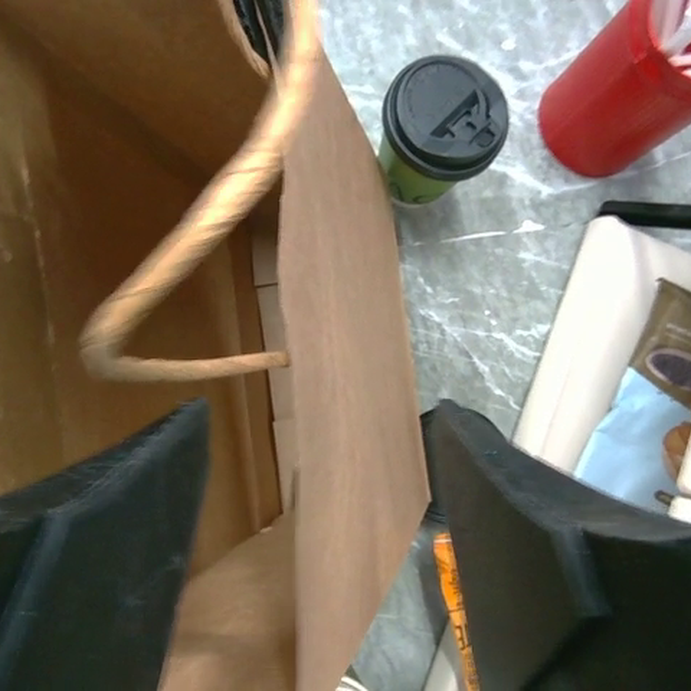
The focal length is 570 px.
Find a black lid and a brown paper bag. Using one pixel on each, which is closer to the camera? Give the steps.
Black lid: at (446, 111), depth ≈ 38.9 cm
Brown paper bag: at (78, 121), depth ≈ 24.7 cm
Comparison: 24.7 < 38.9
Closer to the camera: brown paper bag
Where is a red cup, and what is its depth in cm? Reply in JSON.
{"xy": [619, 101], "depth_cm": 43.0}
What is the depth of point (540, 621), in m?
0.070
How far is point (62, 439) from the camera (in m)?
0.205
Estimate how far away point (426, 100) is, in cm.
38.9
